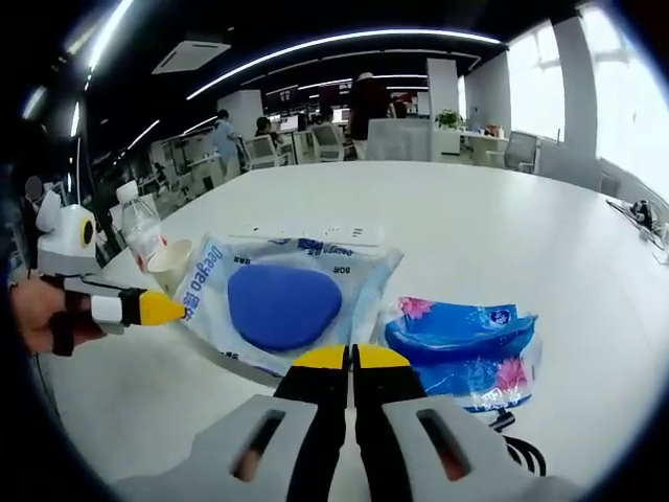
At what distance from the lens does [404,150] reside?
1.307 m

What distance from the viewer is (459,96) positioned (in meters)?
4.191

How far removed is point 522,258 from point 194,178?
5.330m

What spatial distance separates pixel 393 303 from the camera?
217 mm

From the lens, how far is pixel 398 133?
1292 millimetres

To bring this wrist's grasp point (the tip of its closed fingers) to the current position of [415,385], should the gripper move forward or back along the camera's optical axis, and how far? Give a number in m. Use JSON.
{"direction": "back", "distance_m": 0.060}

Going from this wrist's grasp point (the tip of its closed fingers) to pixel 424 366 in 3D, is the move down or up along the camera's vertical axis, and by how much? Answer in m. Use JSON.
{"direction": "down", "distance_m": 0.039}

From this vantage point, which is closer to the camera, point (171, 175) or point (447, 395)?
point (447, 395)

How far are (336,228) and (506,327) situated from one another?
0.965 ft

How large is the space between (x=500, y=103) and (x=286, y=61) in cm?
475.7

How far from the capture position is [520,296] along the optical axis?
7.50 inches

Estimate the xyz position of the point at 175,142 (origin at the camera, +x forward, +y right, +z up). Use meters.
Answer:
(3.763, -4.177, 2.480)

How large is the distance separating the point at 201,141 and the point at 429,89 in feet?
19.076

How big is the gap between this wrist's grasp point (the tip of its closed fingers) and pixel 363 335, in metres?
0.003

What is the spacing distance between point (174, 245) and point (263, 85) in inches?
249.56

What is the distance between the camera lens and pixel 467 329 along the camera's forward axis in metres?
0.169

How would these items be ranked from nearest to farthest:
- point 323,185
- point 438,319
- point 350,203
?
point 438,319, point 350,203, point 323,185

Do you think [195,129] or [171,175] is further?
[195,129]

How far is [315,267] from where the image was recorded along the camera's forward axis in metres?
0.195

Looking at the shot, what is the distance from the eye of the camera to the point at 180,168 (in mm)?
3999

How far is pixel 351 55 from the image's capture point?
3755 millimetres

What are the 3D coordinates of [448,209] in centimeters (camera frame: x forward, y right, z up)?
(39.3, 20.1, 6.7)

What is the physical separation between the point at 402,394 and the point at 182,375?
0.217 metres

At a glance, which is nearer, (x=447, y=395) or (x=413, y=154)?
(x=447, y=395)

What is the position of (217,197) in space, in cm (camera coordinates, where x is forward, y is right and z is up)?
(68.0, -45.4, 16.7)

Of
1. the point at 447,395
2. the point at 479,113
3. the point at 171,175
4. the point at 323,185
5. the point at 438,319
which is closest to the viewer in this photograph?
the point at 447,395

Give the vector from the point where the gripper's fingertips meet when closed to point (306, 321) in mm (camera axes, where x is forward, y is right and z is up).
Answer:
(35, -41, -5)
